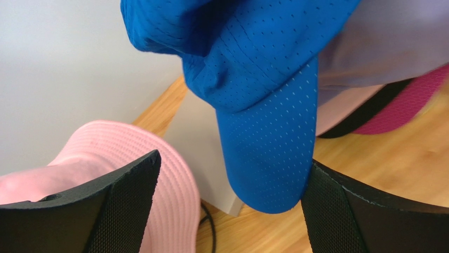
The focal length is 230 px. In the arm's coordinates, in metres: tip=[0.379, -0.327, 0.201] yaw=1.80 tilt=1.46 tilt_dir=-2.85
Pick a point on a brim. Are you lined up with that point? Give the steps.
Brim: pixel (116, 141)
Going straight down, the gripper lands at: (299, 213)
Error right in the image ≈ -0.159 m
Error up in the image ≈ 0.065 m
Image right, in the arm's axes = (cos(yaw), sin(yaw)) = (cos(1.80), sin(1.80)) = (-0.227, 0.974)
Image up, in the arm's axes = (-sin(yaw), cos(yaw)) = (-0.974, -0.227)
Move = error right · image right + error up · image up = -0.159 · (-0.227, 0.974) + 0.065 · (-0.974, -0.227) = (-0.027, -0.170) m
Goal = tip + move = (0.379, -0.327) + (-0.027, -0.170) = (0.352, -0.497) m
Distance to move = √((-0.027)² + (-0.170)²) = 0.172 m
Lined up (within 0.02 m)? 0.172 ≥ 0.02, so no
